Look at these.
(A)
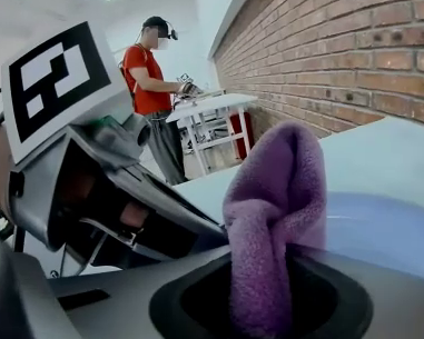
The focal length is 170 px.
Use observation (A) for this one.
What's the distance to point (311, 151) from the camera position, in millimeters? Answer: 89 mm
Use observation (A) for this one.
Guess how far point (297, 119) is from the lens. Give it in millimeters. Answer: 760 mm
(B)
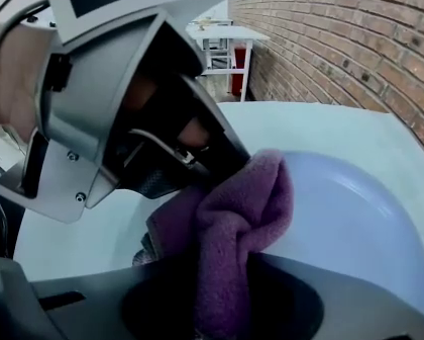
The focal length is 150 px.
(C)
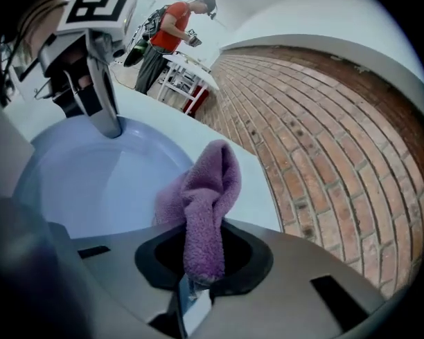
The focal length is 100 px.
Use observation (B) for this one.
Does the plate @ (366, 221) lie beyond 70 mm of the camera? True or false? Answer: true
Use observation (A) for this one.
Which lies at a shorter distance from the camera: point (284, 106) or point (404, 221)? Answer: point (404, 221)
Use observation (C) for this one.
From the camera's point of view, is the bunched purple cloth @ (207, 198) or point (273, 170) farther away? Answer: point (273, 170)
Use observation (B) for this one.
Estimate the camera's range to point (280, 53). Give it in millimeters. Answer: 814 mm
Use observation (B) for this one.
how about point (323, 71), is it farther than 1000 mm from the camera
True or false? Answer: false
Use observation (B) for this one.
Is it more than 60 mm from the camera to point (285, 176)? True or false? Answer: true
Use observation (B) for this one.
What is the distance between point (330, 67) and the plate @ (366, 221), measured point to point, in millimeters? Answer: 664 mm
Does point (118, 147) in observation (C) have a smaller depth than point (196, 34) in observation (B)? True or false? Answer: true
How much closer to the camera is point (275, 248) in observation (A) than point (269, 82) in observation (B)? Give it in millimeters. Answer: 974 mm
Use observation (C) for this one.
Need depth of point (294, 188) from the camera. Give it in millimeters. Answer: 309 mm
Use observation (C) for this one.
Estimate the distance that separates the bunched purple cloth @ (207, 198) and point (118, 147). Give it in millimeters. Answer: 138 mm
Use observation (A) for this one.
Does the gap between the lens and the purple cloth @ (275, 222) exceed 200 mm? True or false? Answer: false
